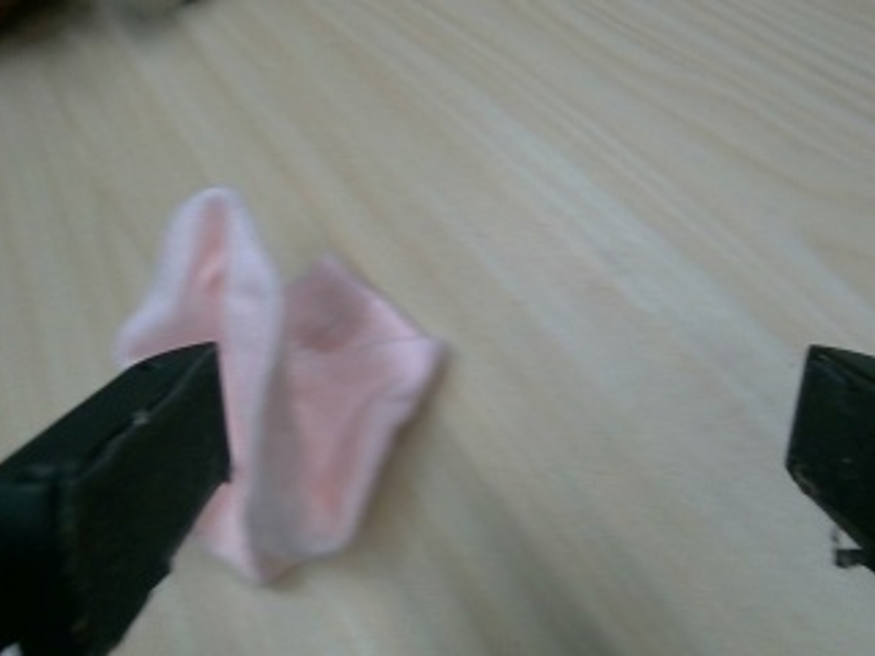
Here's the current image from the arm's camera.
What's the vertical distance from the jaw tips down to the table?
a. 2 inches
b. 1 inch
a

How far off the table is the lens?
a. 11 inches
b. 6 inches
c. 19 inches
b

